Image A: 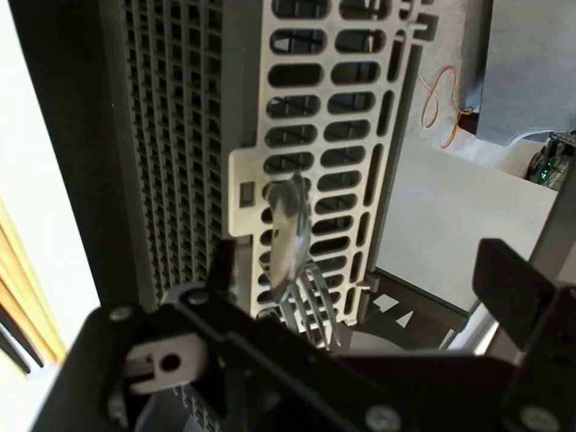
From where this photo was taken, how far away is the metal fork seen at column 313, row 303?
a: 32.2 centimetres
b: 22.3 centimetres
b
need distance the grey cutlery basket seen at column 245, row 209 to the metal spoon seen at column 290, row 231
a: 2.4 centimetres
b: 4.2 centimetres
a
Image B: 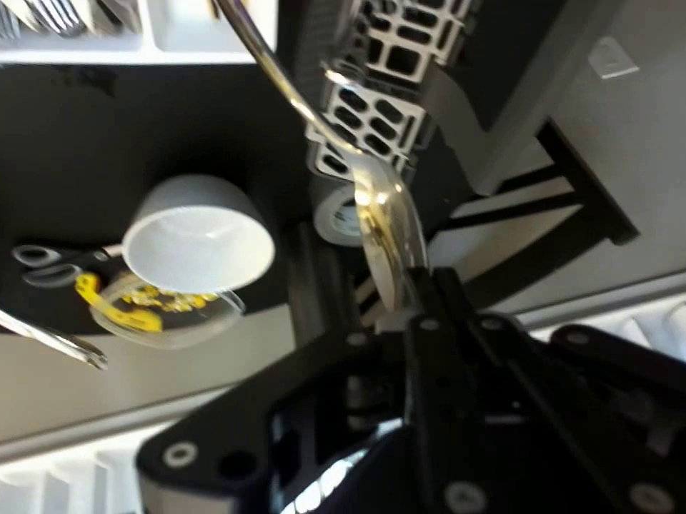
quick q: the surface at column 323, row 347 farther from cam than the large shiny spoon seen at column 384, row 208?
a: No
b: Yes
a
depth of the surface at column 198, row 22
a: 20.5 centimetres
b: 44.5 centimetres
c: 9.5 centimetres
b
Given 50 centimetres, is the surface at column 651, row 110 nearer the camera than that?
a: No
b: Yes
a
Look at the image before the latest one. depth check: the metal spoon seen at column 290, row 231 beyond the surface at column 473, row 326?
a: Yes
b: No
b
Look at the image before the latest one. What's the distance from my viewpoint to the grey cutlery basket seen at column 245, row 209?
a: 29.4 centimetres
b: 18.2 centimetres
b
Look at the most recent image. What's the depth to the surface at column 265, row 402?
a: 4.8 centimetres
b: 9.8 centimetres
b
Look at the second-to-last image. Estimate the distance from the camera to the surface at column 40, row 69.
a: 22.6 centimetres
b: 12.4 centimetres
a
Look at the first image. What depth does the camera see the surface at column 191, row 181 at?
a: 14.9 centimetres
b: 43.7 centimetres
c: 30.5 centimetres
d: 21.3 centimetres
d
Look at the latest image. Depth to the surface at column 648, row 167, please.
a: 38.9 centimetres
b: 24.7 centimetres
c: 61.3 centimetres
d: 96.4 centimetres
d
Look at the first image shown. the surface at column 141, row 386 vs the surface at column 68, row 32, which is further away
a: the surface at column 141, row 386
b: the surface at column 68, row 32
b
